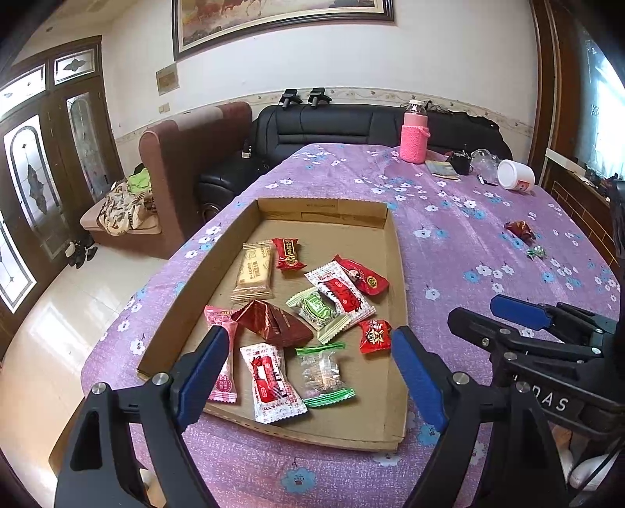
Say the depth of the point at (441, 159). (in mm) It's about 614 mm away.
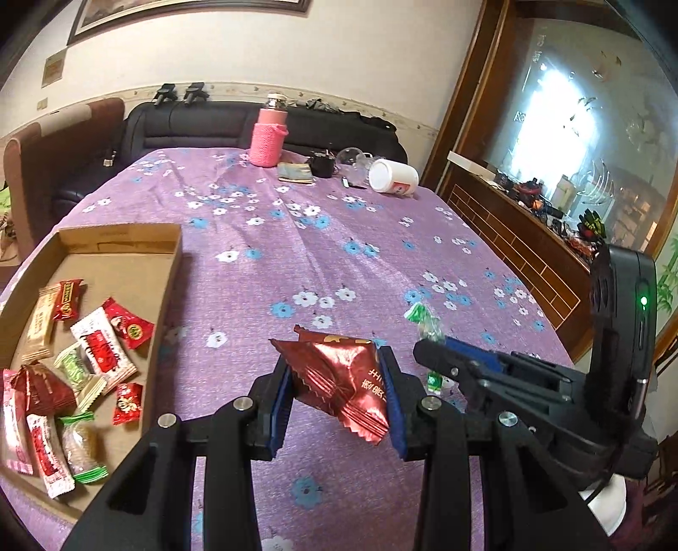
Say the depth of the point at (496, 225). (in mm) It's about 1033 mm away.
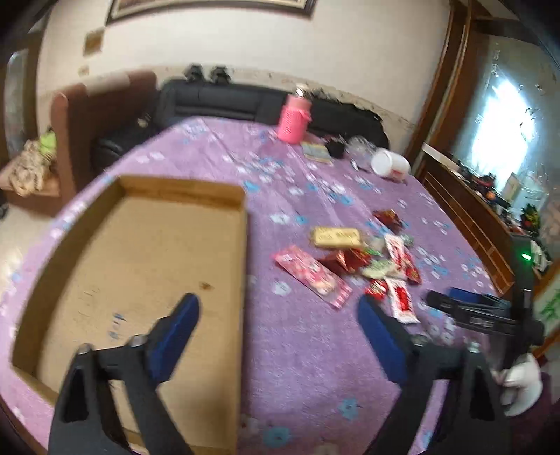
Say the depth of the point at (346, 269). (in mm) It's about 263 mm away.
